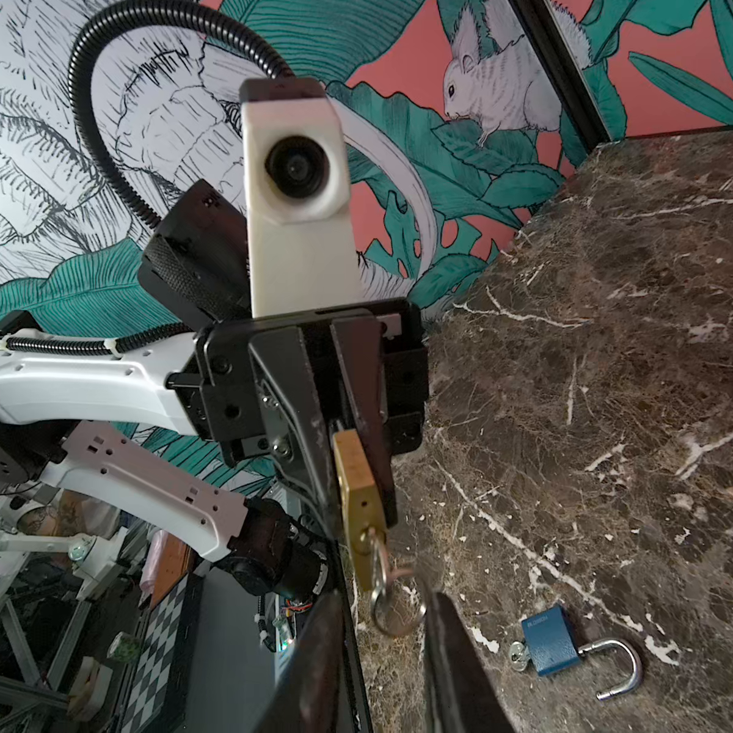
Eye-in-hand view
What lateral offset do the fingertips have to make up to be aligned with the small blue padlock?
Estimate: 13.4 centimetres to the right.
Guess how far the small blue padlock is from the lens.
Close to 30.2 centimetres.
